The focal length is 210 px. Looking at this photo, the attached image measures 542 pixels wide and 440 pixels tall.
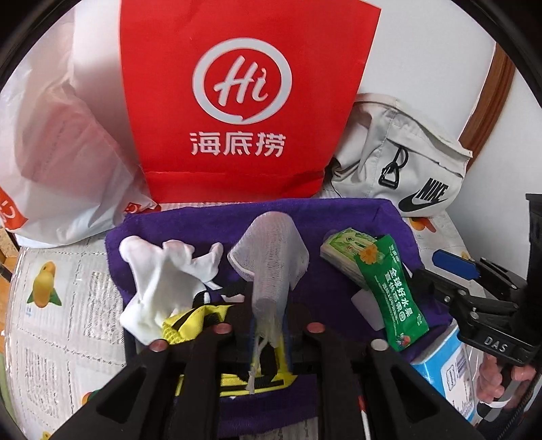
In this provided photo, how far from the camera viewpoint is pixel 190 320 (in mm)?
126

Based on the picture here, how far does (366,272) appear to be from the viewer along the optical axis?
174 millimetres

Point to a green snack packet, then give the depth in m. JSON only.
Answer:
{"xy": [393, 290], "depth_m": 0.174}

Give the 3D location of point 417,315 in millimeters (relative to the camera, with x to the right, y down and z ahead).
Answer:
(162, 86, 169)

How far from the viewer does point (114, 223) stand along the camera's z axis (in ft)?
0.65

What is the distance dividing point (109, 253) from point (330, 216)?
0.830 ft

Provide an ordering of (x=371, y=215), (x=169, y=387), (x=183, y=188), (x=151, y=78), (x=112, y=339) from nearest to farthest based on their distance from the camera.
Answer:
(x=169, y=387), (x=151, y=78), (x=112, y=339), (x=183, y=188), (x=371, y=215)

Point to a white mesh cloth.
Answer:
(271,257)

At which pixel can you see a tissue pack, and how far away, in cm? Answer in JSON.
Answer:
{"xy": [338, 250], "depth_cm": 21.3}

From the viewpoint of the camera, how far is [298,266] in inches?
5.45

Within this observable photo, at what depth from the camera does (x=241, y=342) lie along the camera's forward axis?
0.07m

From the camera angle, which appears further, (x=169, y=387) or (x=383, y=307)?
(x=383, y=307)

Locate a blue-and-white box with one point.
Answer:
(443, 366)

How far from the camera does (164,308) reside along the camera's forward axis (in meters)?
0.14

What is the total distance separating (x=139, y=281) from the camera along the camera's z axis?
12.4 cm

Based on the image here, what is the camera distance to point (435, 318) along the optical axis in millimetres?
176

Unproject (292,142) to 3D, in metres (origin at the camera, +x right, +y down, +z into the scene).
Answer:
(0.026, -0.097, 0.201)

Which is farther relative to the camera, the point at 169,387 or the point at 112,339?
the point at 112,339

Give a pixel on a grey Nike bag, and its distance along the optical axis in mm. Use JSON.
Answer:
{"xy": [406, 162], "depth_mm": 233}

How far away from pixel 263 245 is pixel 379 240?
0.420ft

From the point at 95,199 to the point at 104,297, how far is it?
0.11 m

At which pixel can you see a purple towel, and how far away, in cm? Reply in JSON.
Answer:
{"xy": [342, 216], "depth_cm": 26.0}

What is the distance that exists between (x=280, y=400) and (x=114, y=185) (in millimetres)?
276
